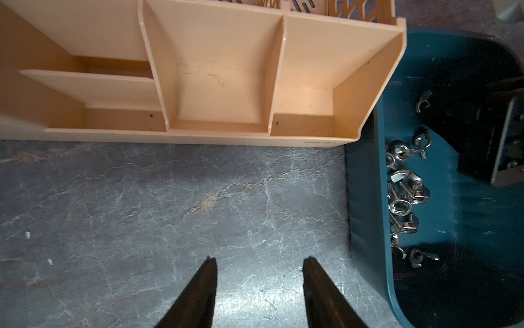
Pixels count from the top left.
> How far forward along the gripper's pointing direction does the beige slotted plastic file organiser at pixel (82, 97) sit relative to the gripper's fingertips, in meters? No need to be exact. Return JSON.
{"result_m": 0.09}
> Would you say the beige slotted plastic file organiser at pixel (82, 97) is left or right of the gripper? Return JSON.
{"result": "left"}
